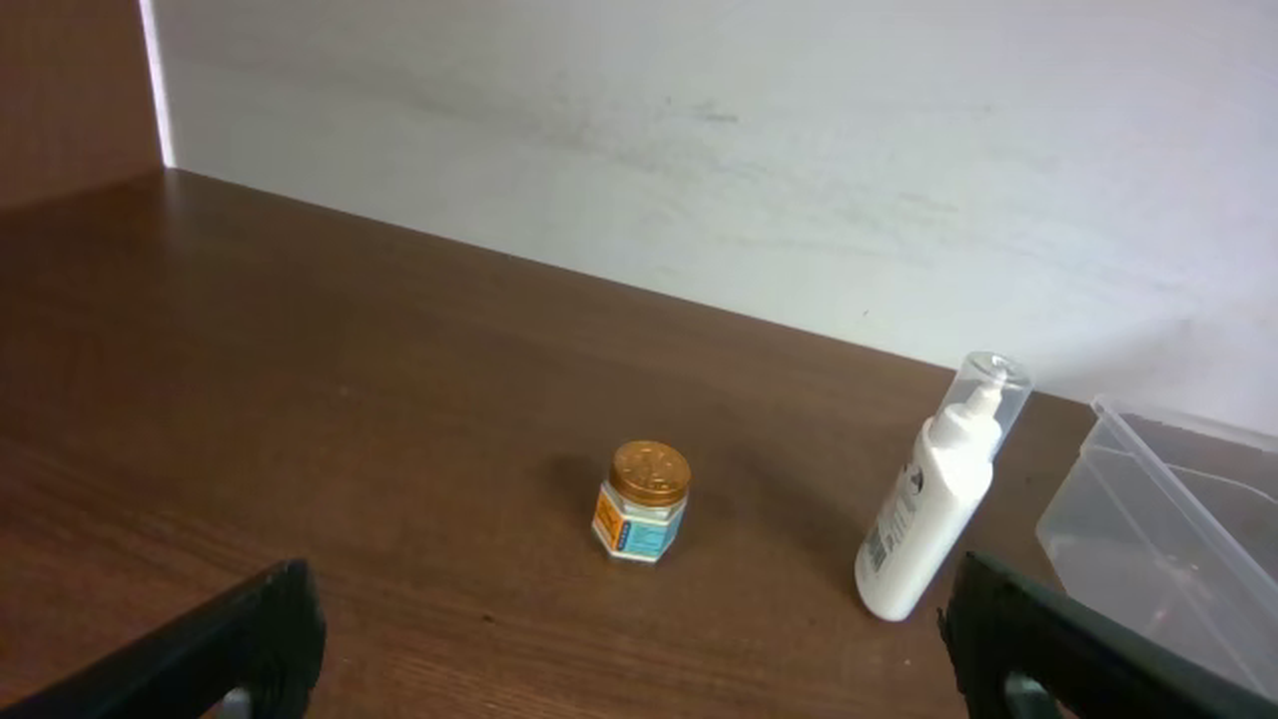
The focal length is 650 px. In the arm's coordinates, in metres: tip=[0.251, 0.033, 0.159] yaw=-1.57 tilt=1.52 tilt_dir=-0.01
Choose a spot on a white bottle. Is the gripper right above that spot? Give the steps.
White bottle: at (943, 482)
Spot straight below the gripper: below the picture
Error right in the picture ≈ 0.151 m
Error up in the picture ≈ 0.152 m
Picture right, in the arm's axes = (cos(yaw), sin(yaw)) = (cos(-1.57), sin(-1.57)) = (0.001, -1.000)
Picture up, in the arm's axes = (-sin(yaw), cos(yaw)) = (1.000, 0.001)
Move = error right * picture right + error up * picture up = 0.151 * (0.001, -1.000) + 0.152 * (1.000, 0.001) = (0.152, -0.151) m
New position = tip + move = (0.251, 0.033) + (0.152, -0.151) = (0.403, -0.118) m
Distance to move = sqrt(0.152^2 + (-0.151)^2) = 0.214 m
Lined up (within 0.02 m)? 0.214 >= 0.02, so no
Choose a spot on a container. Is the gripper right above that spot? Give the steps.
Container: at (1161, 520)
Spot straight below the gripper: below the picture
Error right in the picture ≈ 0.274 m
Error up in the picture ≈ 0.165 m
Picture right, in the arm's axes = (cos(yaw), sin(yaw)) = (cos(-1.57), sin(-1.57)) = (0.001, -1.000)
Picture up, in the arm's axes = (-sin(yaw), cos(yaw)) = (1.000, 0.001)
Move = error right * picture right + error up * picture up = 0.274 * (0.001, -1.000) + 0.165 * (1.000, 0.001) = (0.165, -0.274) m
New position = tip + move = (0.251, 0.033) + (0.165, -0.274) = (0.416, -0.241) m
Distance to move = sqrt(0.165^2 + (-0.274)^2) = 0.320 m
Lined up (within 0.02 m)? 0.320 >= 0.02, so no
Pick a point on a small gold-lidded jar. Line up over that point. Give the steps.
Small gold-lidded jar: at (641, 502)
Spot straight below the gripper: below the picture
Error right in the picture ≈ 0.028 m
Error up in the picture ≈ 0.165 m
Picture right, in the arm's axes = (cos(yaw), sin(yaw)) = (cos(-1.57), sin(-1.57)) = (0.001, -1.000)
Picture up, in the arm's axes = (-sin(yaw), cos(yaw)) = (1.000, 0.001)
Move = error right * picture right + error up * picture up = 0.028 * (0.001, -1.000) + 0.165 * (1.000, 0.001) = (0.165, -0.028) m
New position = tip + move = (0.251, 0.033) + (0.165, -0.028) = (0.416, 0.005) m
Distance to move = sqrt(0.165^2 + (-0.028)^2) = 0.167 m
Lined up before moving (within 0.02 m)? 0.167 >= 0.02, so no
